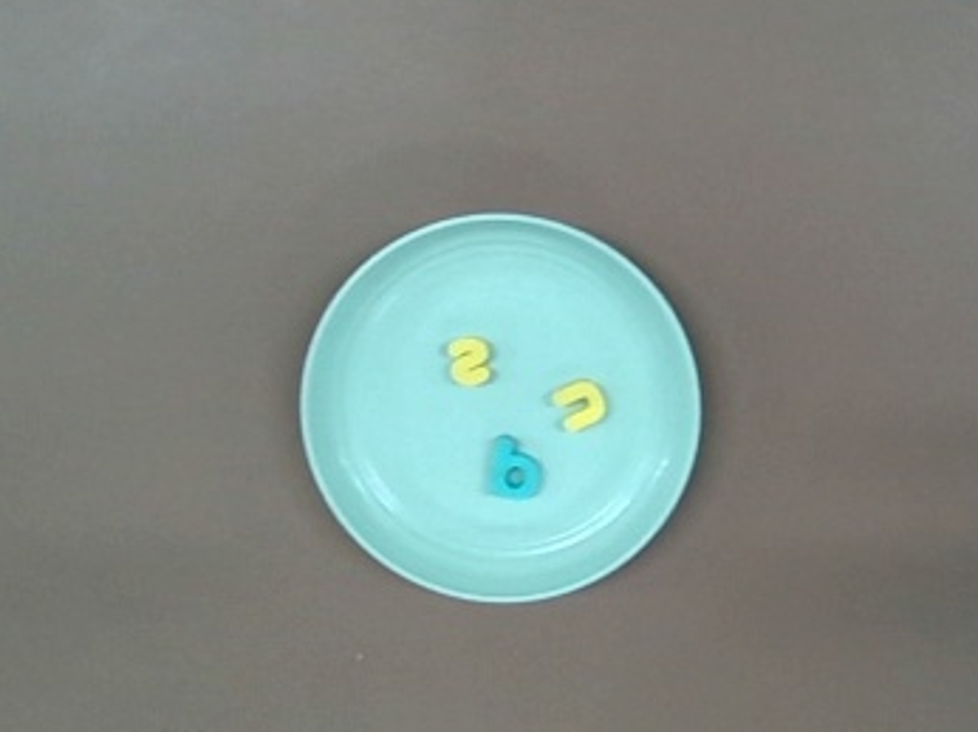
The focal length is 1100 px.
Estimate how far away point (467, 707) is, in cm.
60.1
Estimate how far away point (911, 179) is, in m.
0.547
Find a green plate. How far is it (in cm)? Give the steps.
Location: (397, 512)
Edges: (301, 408), (702, 408)
Span in the image = 702 - 301 = 401 px
True span ~ 20.0 cm
Depth = focal length * true span / span in the image = 1100 * 20.0 / 401 = 54.9 cm
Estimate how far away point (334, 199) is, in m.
0.552
